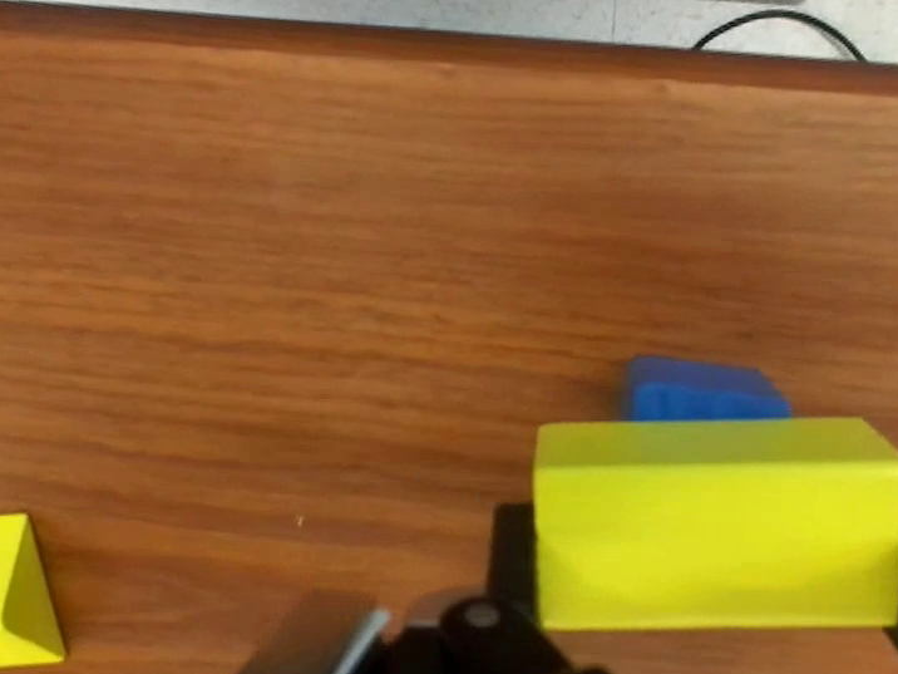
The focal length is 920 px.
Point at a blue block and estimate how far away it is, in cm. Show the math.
Position in the image: (704, 390)
Edges: (625, 388), (776, 388)
Span in pixels = 776 − 625 = 151 px
Real span ≈ 3.1 cm
Depth = focal length × real span ÷ span in pixels = 920 × 3.1 ÷ 151 = 18.9 cm
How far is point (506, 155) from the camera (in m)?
0.194
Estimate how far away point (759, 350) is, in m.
0.203
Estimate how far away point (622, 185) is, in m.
0.195
